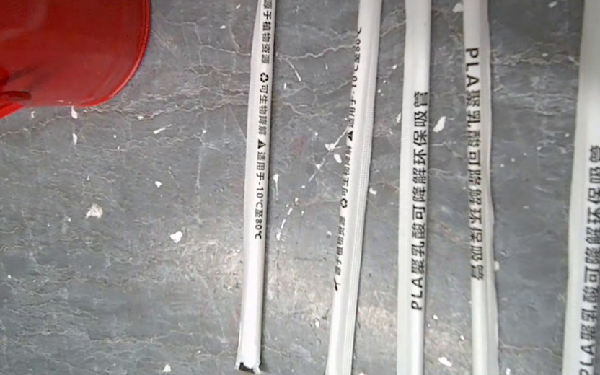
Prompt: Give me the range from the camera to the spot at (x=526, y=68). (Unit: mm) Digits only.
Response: 188

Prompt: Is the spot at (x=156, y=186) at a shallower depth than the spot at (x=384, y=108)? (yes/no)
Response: no

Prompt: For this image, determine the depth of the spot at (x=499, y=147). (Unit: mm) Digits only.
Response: 197

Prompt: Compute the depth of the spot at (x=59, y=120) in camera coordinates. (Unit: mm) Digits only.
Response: 268

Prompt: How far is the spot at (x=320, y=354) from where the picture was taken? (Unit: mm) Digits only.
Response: 243

